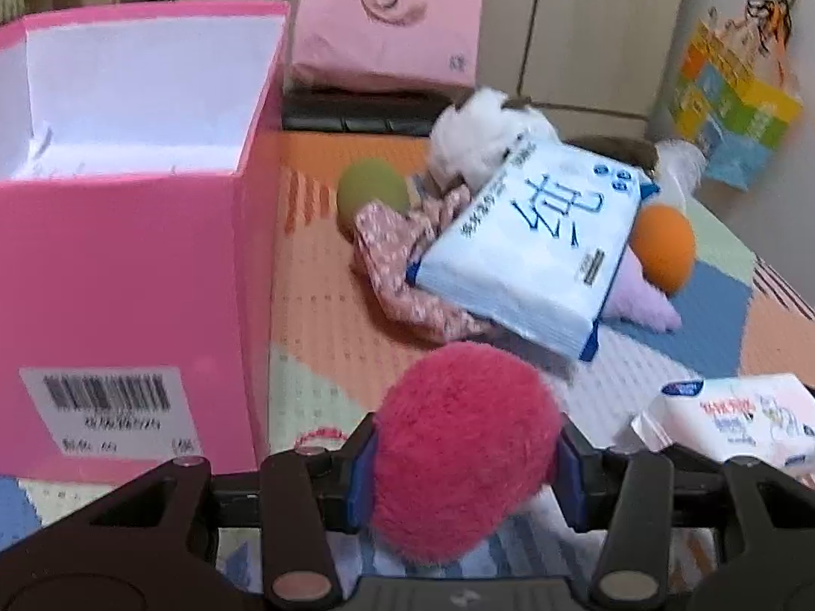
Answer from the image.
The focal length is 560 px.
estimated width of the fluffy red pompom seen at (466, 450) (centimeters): 6
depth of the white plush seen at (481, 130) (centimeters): 32
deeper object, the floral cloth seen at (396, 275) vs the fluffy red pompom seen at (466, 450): floral cloth
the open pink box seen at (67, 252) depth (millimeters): 101
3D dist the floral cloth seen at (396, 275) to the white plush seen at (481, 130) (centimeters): 13
